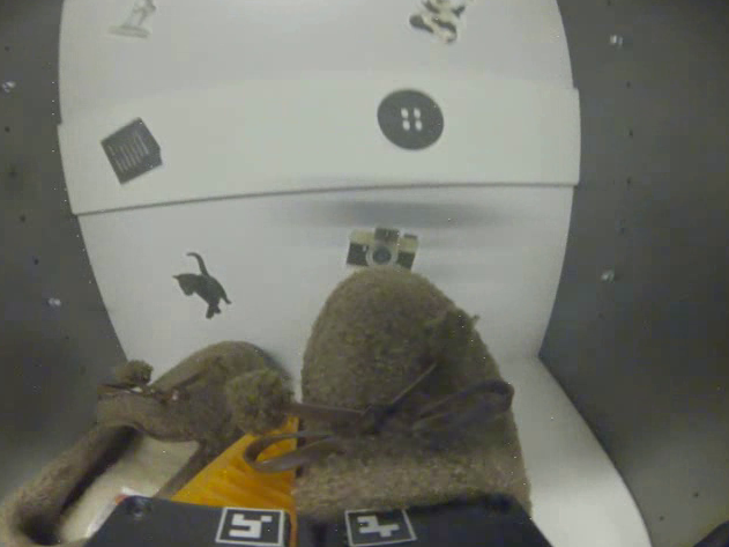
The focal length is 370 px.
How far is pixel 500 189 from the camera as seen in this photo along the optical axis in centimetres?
22.1

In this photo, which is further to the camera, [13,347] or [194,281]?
[194,281]

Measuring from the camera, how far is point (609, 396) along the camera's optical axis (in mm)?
191

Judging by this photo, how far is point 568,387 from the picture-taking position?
240 millimetres

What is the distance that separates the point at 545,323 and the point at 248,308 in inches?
9.01

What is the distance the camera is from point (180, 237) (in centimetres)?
22.0

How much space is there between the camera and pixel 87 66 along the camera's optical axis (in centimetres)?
15.6

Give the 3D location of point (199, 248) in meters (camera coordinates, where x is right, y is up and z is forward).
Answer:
(-0.107, 0.019, 0.225)

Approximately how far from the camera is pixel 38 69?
0.436 ft

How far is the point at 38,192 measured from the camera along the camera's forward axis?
0.17 metres

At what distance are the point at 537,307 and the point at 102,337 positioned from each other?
0.34 metres

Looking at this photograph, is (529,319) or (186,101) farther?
(529,319)

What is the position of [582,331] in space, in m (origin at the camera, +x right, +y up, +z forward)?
(0.159, -0.048, 0.231)

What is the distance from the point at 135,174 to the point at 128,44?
0.10 metres

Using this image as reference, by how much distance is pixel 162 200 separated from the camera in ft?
0.68

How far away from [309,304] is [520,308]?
0.16 metres

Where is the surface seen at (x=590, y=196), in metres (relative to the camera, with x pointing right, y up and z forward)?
(0.155, 0.056, 0.211)

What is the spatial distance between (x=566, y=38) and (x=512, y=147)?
0.11 m

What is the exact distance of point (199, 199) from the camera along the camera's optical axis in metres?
0.21

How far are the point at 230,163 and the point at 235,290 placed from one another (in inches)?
3.82
